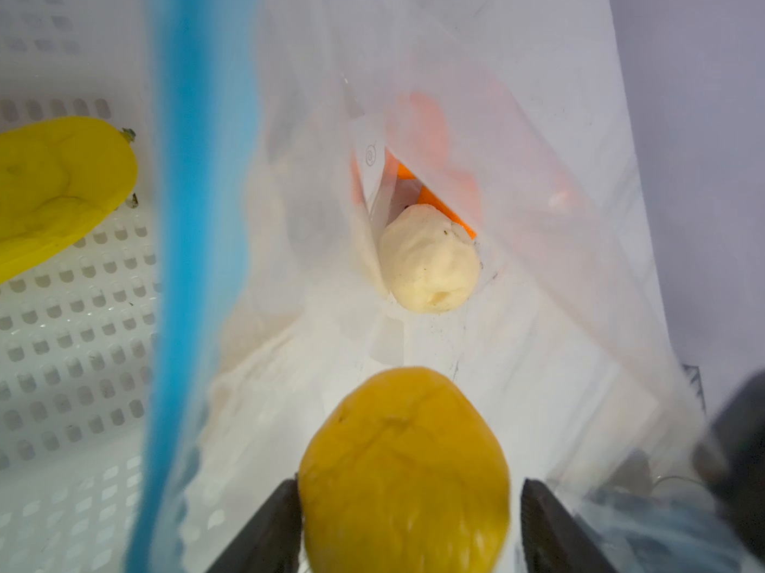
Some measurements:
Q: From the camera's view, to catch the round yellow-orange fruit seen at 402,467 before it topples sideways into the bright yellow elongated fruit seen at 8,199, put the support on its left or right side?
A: left
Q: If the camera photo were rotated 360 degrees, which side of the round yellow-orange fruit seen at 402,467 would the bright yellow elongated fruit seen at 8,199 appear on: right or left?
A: left
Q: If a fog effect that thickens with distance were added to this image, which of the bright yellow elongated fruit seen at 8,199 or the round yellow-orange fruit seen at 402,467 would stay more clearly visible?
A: the round yellow-orange fruit
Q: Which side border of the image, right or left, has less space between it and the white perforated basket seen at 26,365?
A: left
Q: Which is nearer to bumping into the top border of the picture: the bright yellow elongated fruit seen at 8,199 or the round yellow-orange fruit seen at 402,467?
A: the bright yellow elongated fruit
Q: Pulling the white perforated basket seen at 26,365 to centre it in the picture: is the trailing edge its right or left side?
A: left
